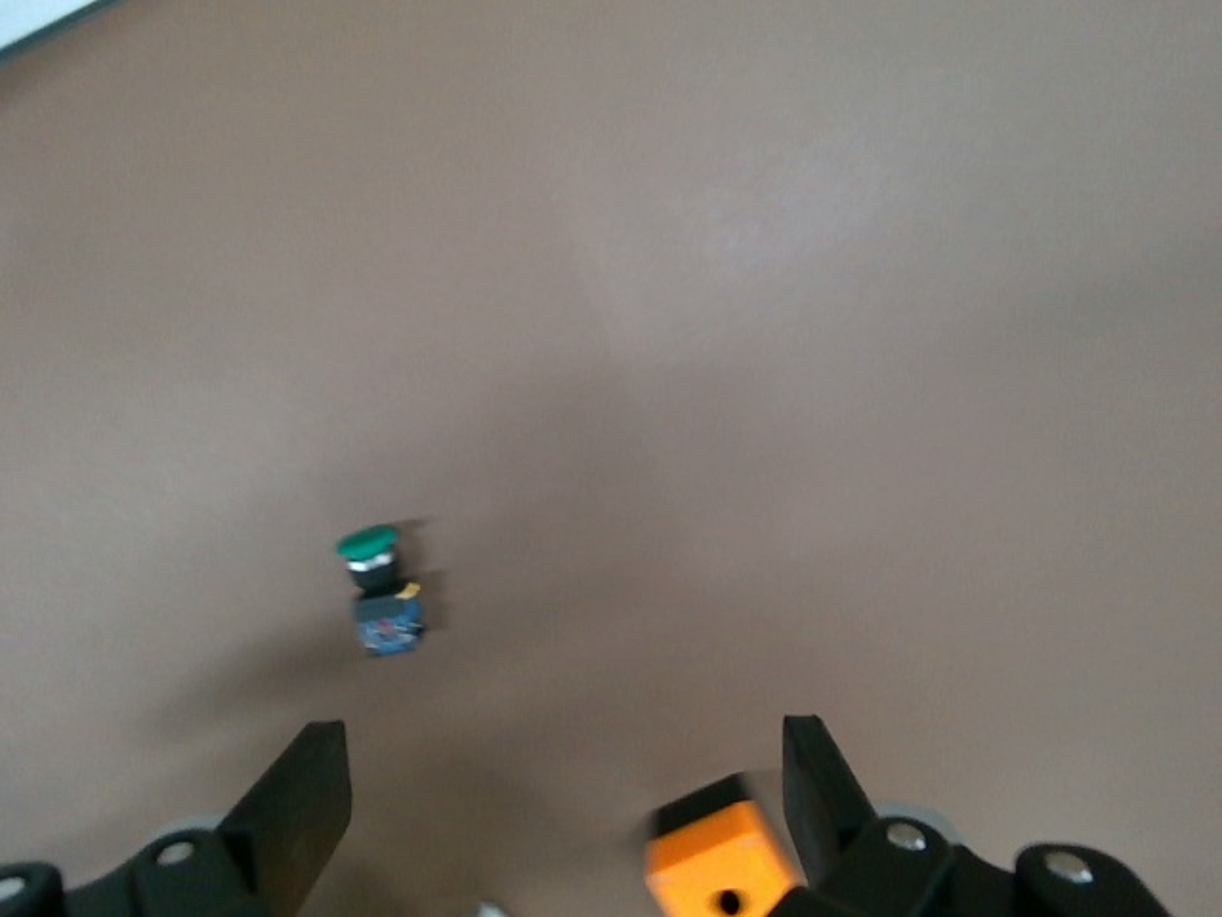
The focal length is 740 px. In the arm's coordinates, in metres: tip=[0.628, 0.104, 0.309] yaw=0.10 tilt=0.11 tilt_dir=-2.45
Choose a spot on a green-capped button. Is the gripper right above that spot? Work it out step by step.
Green-capped button: at (363, 545)
Spot straight below the gripper: (638, 468)
Gap right in the picture ≈ -0.172 m
Gap up in the picture ≈ -0.045 m
Picture right, in the arm's axes = (cos(yaw), sin(yaw)) = (cos(0.10), sin(0.10)) = (0.995, 0.100)
Picture up, in the arm's axes = (-sin(yaw), cos(yaw)) = (-0.100, 0.995)
Move = gap right × picture right + gap up × picture up = -0.172 × (0.995, 0.100) + (-0.045) × (-0.100, 0.995) = (-0.167, -0.062) m
Goal = tip + move = (0.628, 0.104) + (-0.167, -0.062) = (0.461, 0.042) m
Length of the move = √((-0.167)² + (-0.062)²) = 0.178 m
Lined up (within 0.02 m)? 0.178 ≥ 0.02, so no
